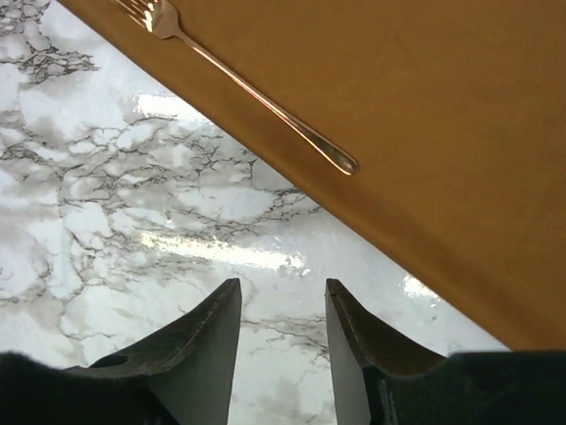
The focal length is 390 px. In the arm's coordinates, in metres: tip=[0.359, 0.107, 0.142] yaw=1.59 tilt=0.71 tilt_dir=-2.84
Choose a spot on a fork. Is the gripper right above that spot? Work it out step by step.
Fork: pixel (156, 15)
Where the gripper would land: (331, 231)
Offset right in the image: about -0.119 m
Offset up in the image: about 0.148 m
Image right, in the arm's axes = (cos(yaw), sin(yaw)) = (cos(1.59), sin(1.59)) = (-0.019, 1.000)
Image up, in the arm's axes = (-sin(yaw), cos(yaw)) = (-1.000, -0.019)
Move = offset right * image right + offset up * image up = -0.119 * (-0.019, 1.000) + 0.148 * (-1.000, -0.019) = (-0.146, -0.122) m
Target = tip + move = (0.359, 0.107) + (-0.146, -0.122) = (0.213, -0.015) m
Length of the move = sqrt((-0.146)^2 + (-0.122)^2) = 0.190 m
Lined up (within 0.02 m)? 0.190 >= 0.02, so no
